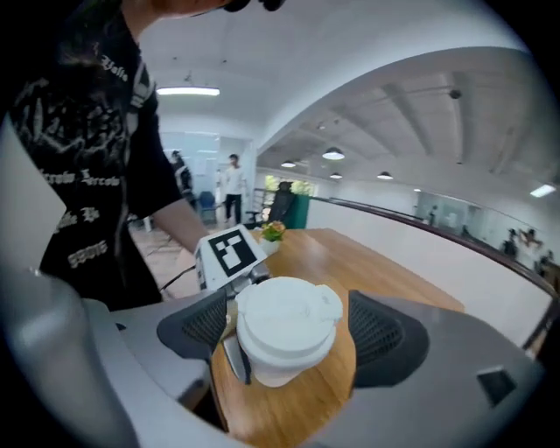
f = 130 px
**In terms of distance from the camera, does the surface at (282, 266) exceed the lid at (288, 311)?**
Yes.

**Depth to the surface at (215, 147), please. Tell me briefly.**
Estimated at 309 cm.

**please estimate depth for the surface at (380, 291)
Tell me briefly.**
It's roughly 38 cm from the lens.

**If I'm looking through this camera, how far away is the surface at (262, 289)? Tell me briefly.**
Estimated at 11 cm.

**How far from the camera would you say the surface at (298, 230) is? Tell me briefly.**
I'd say 94 cm.

